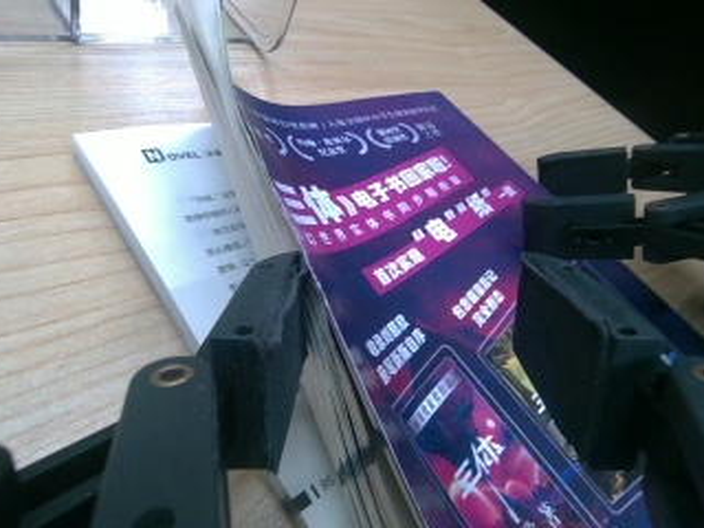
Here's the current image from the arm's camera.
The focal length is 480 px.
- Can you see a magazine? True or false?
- true
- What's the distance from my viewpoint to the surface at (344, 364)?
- approximately 0.095 metres
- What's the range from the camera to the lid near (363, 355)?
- No lid in view, so I can't say.
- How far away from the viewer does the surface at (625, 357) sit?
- approximately 0.069 metres
